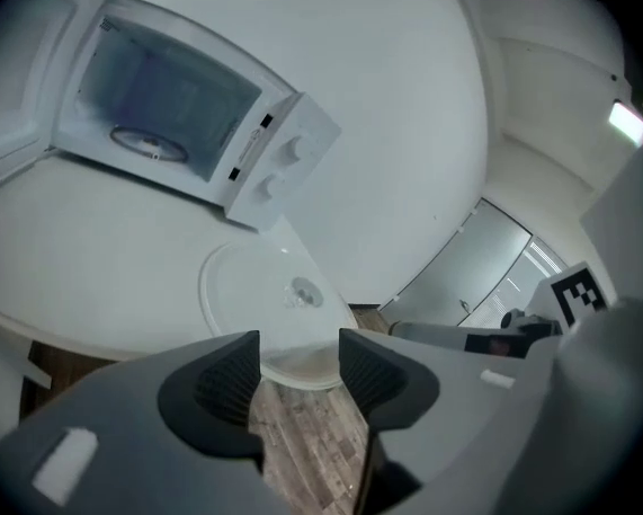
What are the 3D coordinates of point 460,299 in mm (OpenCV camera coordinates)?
(1831, 555, 1907)

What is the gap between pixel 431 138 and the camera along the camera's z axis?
84.6 cm

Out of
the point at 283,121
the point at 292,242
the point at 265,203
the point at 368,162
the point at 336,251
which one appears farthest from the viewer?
the point at 336,251

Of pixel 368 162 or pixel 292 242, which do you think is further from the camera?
pixel 368 162

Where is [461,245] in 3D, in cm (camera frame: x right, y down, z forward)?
(195.7, -15.8, 204.1)

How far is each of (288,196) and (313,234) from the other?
2.054ft

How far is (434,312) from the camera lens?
204.4 centimetres

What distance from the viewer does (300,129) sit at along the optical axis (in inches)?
8.58

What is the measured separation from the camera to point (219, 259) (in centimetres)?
20.4

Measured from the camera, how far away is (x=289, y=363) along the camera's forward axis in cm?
15.9

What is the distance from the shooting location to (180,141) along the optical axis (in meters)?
0.298

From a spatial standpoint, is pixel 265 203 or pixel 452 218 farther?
pixel 452 218

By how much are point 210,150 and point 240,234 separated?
0.298 metres

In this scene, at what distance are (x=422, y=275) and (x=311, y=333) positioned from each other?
2493 millimetres

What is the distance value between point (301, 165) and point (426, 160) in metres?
1.123

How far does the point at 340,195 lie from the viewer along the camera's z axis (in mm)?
831

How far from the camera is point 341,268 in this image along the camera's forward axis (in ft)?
4.200

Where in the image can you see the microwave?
(190, 106)
